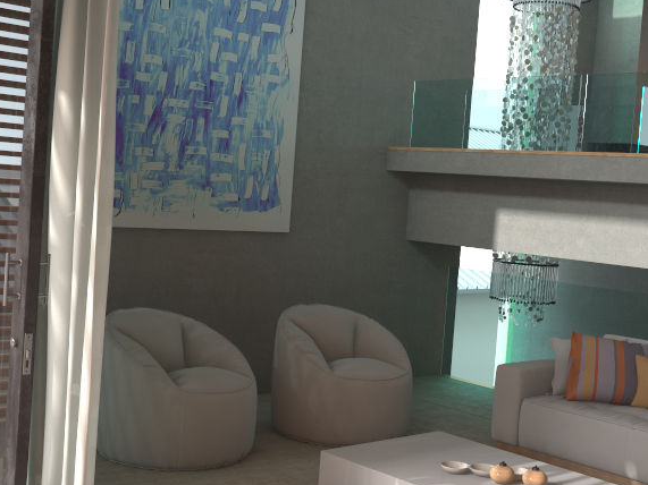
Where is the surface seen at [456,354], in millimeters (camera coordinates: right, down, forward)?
(1162, 976, 8728)

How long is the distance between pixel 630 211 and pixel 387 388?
2158 mm

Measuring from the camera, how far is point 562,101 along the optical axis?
23.7ft

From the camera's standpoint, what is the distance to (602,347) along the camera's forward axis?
20.2ft

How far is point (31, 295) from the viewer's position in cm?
367

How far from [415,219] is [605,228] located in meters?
1.86

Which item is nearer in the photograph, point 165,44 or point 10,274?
point 10,274

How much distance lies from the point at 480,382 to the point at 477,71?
9.27 feet

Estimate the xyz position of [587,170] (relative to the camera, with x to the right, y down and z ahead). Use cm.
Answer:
(181, -50, 681)

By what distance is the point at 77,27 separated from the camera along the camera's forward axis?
13.5 feet

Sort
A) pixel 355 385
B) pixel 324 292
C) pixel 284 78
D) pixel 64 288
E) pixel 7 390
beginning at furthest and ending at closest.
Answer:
pixel 324 292 > pixel 284 78 > pixel 355 385 > pixel 64 288 > pixel 7 390

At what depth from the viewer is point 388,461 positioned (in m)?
5.01

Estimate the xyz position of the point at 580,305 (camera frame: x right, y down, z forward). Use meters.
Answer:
(2.01, 0.49, 7.78)

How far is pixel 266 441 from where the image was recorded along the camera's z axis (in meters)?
6.24

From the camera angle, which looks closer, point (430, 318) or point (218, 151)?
point (218, 151)

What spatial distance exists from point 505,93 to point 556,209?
992mm

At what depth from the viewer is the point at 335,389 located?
20.2ft

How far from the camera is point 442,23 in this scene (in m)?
8.57

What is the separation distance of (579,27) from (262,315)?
183 inches

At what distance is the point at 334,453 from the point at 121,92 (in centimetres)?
289

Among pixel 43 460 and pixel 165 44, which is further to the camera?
pixel 165 44

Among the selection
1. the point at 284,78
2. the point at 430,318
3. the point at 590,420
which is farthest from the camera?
the point at 430,318

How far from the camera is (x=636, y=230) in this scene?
6.84 m
